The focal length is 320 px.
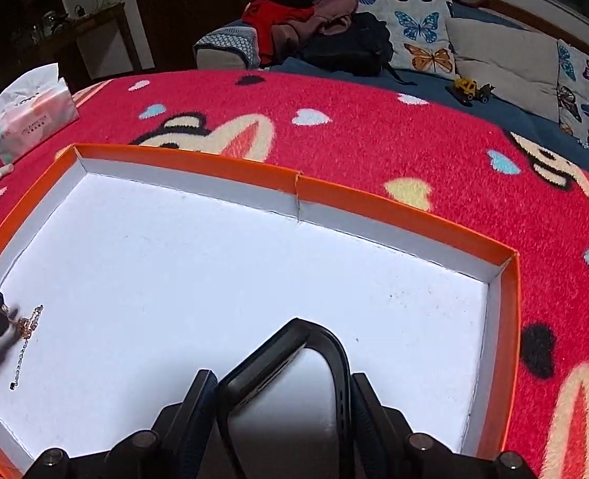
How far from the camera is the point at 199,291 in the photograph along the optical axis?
15.1 cm

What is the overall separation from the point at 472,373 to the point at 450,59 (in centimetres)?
150.9

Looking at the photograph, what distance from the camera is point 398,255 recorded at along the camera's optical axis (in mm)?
161

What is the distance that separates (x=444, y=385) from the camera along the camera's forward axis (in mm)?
119

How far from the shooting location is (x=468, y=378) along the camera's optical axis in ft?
0.39

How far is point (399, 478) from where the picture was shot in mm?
58

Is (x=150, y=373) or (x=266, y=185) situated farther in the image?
(x=266, y=185)

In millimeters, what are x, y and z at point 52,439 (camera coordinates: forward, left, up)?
(100, 119, -92)

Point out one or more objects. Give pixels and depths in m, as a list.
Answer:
- tray [504, 298]: 0.127 m
- black wristband [342, 361]: 0.118 m

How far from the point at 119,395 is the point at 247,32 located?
4.153ft

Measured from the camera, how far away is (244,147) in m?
0.23

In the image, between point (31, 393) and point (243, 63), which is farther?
point (243, 63)

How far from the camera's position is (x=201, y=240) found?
17.1cm

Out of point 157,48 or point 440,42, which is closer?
point 440,42

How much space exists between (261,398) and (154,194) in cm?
14.7

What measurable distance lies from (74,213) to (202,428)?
18.8cm

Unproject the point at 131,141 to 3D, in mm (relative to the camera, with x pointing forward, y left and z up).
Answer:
(258, 145, 94)

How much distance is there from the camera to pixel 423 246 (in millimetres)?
154
